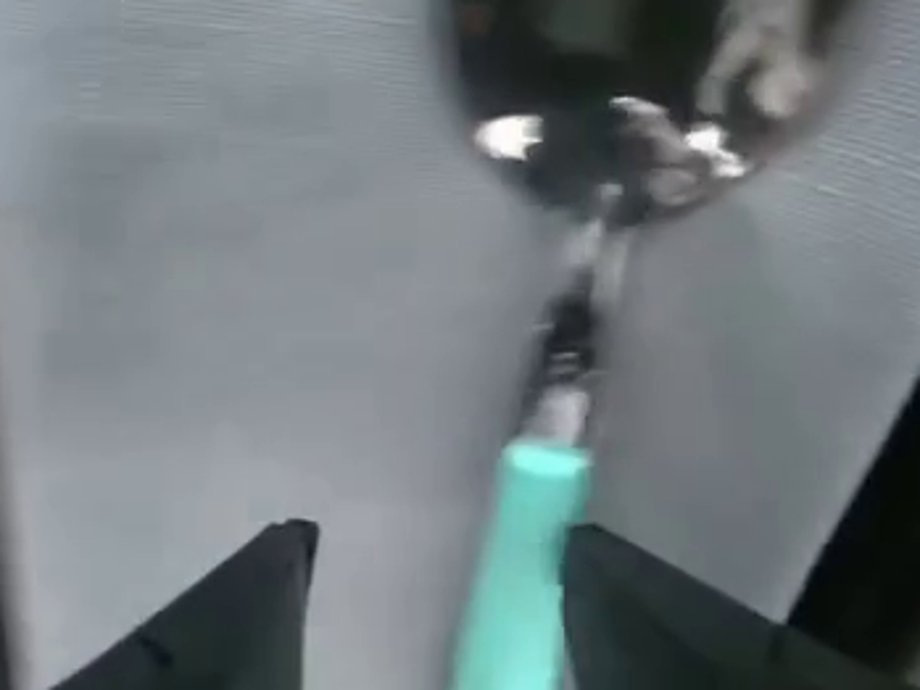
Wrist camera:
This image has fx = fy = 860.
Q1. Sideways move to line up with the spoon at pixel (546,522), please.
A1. Roughly 1.2 cm to the right.

